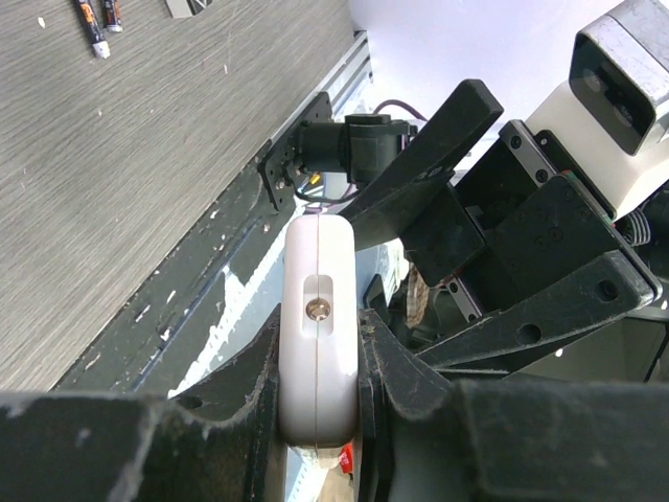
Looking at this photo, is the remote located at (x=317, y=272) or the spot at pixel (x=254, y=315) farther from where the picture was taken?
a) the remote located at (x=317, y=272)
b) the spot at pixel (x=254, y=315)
b
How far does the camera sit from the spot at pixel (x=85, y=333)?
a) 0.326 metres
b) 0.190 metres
a
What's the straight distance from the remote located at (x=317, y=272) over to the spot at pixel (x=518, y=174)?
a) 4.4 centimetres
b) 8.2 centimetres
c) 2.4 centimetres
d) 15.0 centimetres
d
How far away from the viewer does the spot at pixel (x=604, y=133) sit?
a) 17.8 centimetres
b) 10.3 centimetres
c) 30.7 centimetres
a
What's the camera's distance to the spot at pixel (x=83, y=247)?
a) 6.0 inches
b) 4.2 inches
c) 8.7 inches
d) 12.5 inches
d
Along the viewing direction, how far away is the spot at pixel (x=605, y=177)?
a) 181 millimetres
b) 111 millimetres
a
